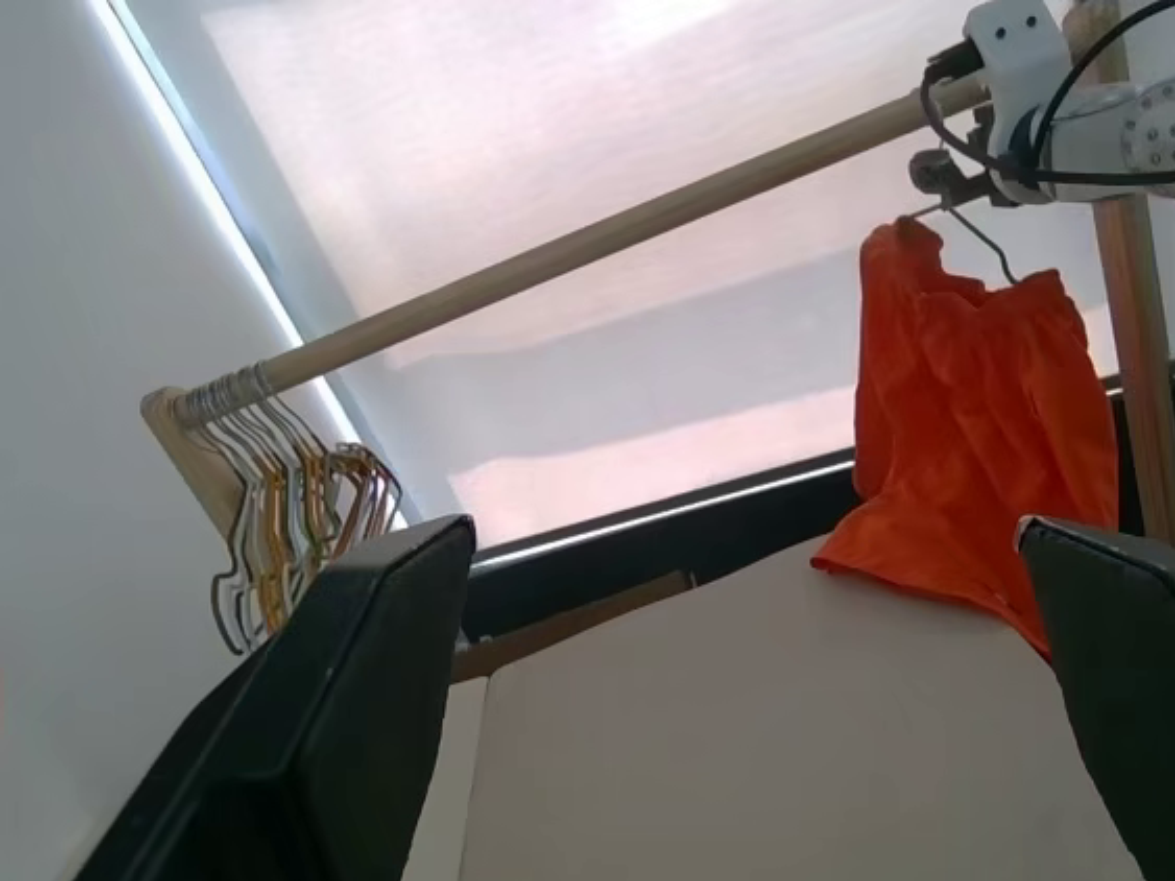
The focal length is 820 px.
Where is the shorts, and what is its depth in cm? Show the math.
Position in the image: (971, 426)
Endpoints: (857, 421), (1117, 461)
Span in pixels = √((1117 − 857)² + (461 − 421)²) = 263 px
Physical span ≈ 19.5 cm
Distance from the camera = focal length × physical span ÷ span in pixels = 820 × 19.5 ÷ 263 = 60.8 cm
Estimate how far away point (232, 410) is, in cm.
63.8
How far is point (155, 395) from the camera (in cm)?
63.2
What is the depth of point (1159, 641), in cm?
7.8
